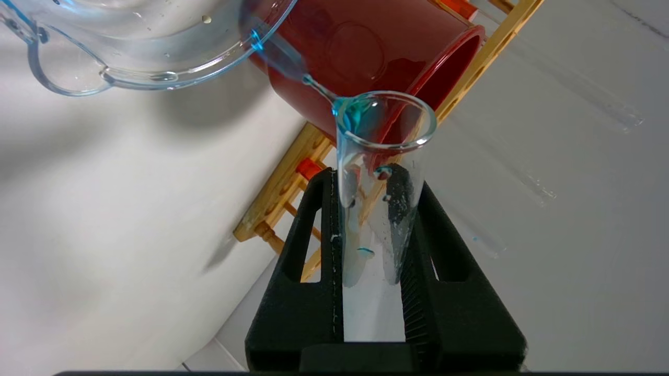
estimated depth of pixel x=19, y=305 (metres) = 0.171
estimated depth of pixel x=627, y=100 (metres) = 0.393
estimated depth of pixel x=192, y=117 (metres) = 0.179
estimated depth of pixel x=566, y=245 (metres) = 0.434
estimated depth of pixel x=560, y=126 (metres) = 0.420
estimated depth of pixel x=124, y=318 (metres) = 0.286
